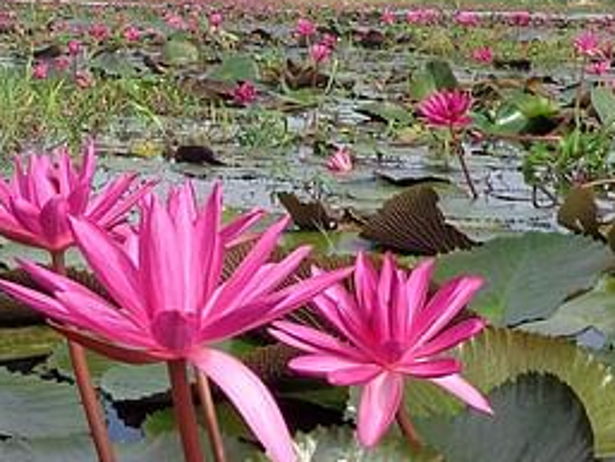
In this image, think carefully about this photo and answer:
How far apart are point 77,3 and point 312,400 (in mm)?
18524

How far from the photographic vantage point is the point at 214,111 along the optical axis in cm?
626

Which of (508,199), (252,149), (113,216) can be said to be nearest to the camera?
(113,216)

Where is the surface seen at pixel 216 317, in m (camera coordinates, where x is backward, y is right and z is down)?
(-0.66, -0.05, 0.05)

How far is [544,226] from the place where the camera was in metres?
3.63

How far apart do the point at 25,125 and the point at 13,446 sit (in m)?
3.84

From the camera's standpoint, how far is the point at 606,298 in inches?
105

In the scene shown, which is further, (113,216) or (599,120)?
(599,120)

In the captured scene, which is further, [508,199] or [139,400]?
[508,199]

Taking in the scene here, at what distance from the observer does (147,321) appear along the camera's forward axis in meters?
0.65

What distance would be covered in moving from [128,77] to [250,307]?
5.75 metres

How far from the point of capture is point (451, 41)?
37.9ft

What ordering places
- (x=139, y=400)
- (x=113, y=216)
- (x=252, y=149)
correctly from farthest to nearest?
(x=252, y=149)
(x=139, y=400)
(x=113, y=216)

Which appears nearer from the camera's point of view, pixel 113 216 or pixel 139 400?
pixel 113 216

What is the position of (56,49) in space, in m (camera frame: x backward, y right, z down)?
(-8.81, -1.78, -1.29)

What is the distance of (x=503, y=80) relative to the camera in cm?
795

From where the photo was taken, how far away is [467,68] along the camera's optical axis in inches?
382

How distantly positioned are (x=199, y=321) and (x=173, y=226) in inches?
2.1

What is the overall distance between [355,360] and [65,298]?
260 millimetres

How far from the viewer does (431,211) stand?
110 inches

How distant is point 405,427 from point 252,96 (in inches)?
201

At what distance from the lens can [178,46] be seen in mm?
8545

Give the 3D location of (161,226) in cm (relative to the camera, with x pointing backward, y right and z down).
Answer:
(-65, -8, 0)
